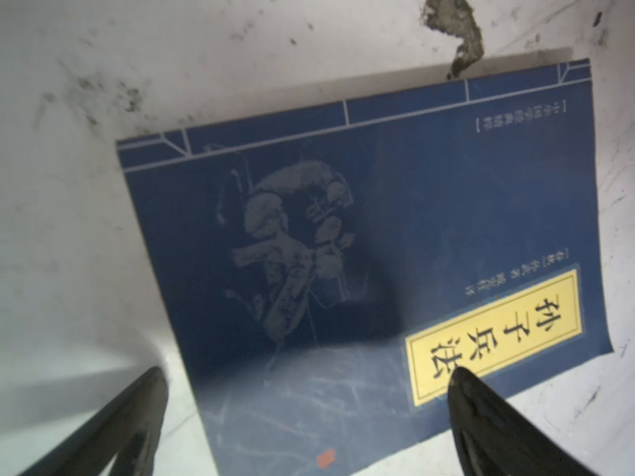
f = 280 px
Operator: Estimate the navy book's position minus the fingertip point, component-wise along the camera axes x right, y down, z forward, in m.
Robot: [0.023, -0.047, 0.005]
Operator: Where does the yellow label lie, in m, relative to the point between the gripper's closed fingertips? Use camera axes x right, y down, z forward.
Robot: [0.077, -0.005, 0.026]
